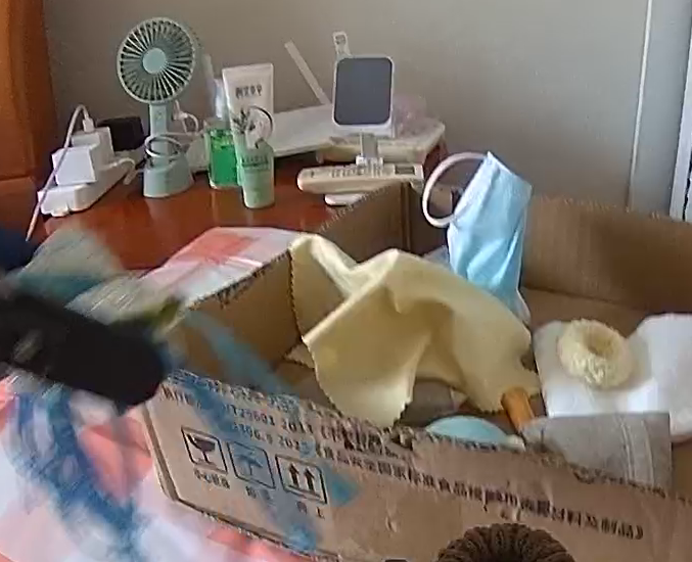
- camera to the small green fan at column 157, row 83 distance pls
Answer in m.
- 0.881 m.
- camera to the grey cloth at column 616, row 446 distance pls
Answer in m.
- 0.286 m.
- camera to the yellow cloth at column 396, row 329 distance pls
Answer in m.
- 0.346 m.
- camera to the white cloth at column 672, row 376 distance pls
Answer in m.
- 0.345 m.
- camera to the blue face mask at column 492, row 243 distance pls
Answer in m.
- 0.384 m.
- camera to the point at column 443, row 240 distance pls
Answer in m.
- 0.497 m.
